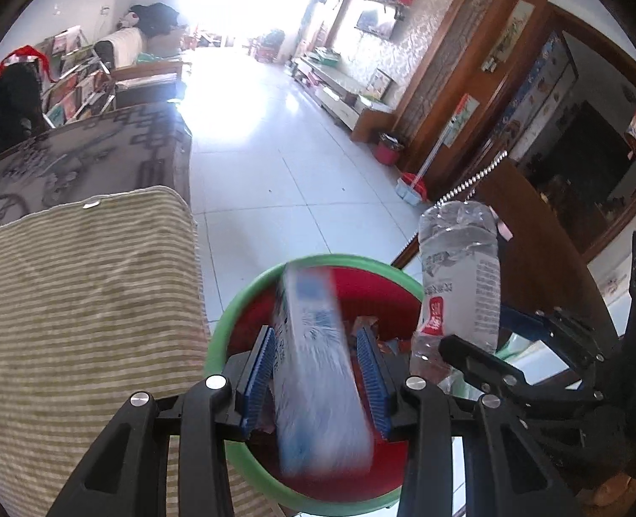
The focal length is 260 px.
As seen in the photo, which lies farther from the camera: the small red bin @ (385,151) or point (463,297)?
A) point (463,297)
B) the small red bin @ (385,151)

B

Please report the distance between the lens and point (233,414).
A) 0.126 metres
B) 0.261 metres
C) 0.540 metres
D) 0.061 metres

D

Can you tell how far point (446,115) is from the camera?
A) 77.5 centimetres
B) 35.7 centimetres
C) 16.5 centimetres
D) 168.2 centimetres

D

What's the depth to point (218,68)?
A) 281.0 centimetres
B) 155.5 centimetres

A

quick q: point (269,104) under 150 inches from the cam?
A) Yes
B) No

A

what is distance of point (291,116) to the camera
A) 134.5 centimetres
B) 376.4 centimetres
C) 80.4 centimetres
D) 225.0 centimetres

D

